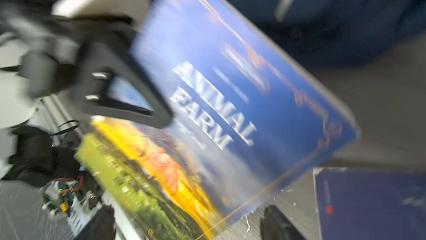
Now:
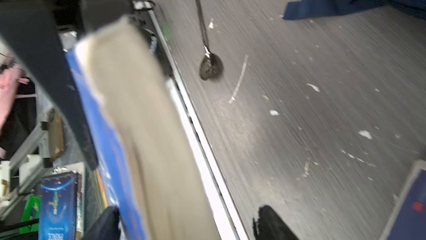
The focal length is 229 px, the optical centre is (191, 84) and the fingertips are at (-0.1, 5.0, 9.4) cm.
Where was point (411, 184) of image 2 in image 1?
[316, 192]
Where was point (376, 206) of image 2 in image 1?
[308, 226]
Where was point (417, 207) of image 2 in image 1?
[329, 210]
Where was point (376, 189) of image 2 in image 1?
[302, 211]
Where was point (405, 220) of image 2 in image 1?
[327, 227]
